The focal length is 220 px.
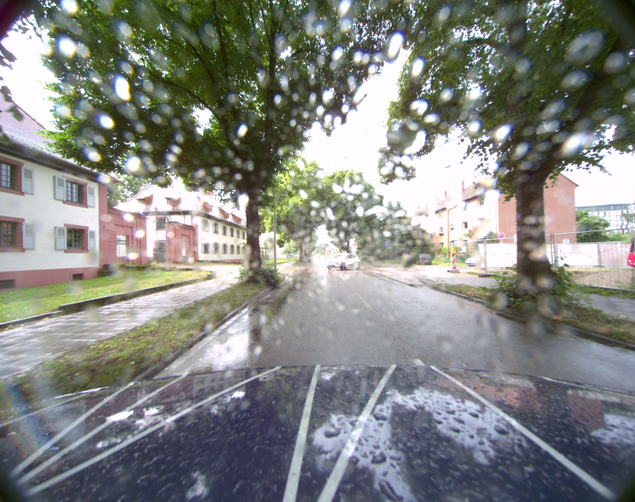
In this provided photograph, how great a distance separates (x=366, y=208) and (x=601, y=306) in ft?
114

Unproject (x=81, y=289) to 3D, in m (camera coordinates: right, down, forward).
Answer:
(-10.07, 1.52, 9.47)

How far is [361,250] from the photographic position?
67.1 metres

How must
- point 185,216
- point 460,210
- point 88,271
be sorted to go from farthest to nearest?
point 460,210 → point 185,216 → point 88,271

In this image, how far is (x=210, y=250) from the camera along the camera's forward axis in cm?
3110

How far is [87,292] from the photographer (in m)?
8.60

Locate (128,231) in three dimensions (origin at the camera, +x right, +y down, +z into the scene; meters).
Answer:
(-15.65, -1.81, 18.33)

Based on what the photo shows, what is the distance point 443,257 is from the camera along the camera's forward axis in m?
29.9

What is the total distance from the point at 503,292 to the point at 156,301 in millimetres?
10830

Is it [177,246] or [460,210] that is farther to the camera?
[460,210]

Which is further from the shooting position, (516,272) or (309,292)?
(309,292)

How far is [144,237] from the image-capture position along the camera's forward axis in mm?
19686

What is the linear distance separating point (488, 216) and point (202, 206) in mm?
38565

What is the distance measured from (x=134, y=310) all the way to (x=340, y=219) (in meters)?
38.3

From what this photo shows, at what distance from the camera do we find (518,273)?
19.0ft

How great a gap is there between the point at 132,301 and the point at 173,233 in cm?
1908

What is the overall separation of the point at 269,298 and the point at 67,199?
51.3 feet

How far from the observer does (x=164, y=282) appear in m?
10.8

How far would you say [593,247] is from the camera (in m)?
17.9

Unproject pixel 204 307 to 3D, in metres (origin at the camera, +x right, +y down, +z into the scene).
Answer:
(-3.38, 1.59, 6.60)

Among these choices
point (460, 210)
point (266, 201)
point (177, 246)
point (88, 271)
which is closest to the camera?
point (266, 201)

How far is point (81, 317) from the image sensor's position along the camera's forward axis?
5780 millimetres

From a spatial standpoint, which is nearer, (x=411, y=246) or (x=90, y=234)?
(x=90, y=234)
